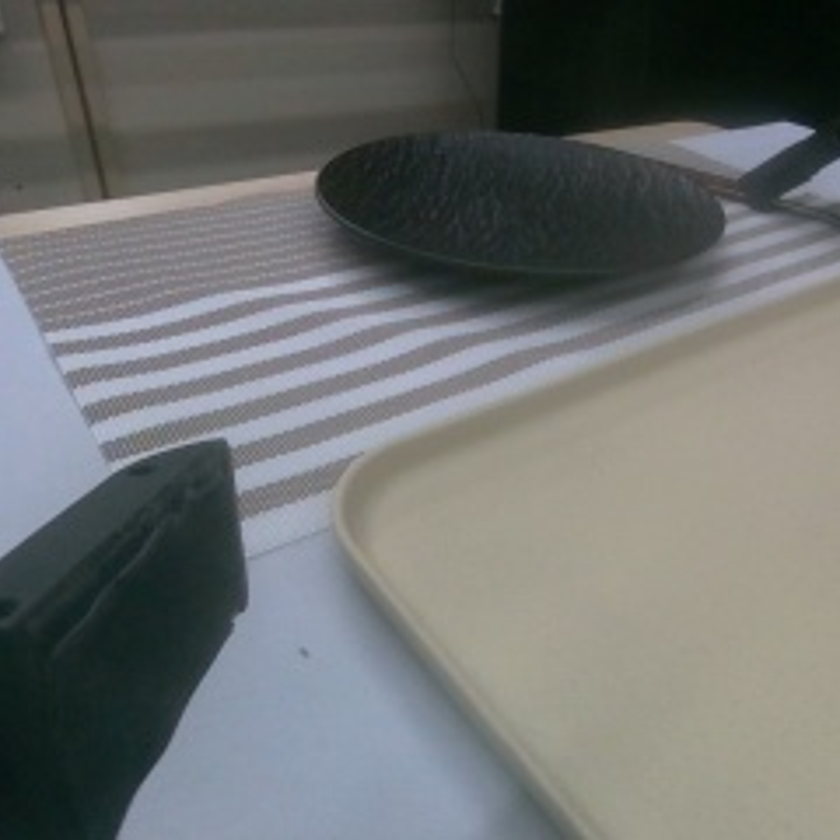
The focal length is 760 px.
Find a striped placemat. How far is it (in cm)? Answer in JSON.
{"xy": [243, 330], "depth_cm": 29.6}
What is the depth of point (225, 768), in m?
0.153
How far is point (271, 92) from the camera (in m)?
1.471
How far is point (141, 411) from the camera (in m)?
0.249
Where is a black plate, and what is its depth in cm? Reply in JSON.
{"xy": [498, 201], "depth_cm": 42.0}
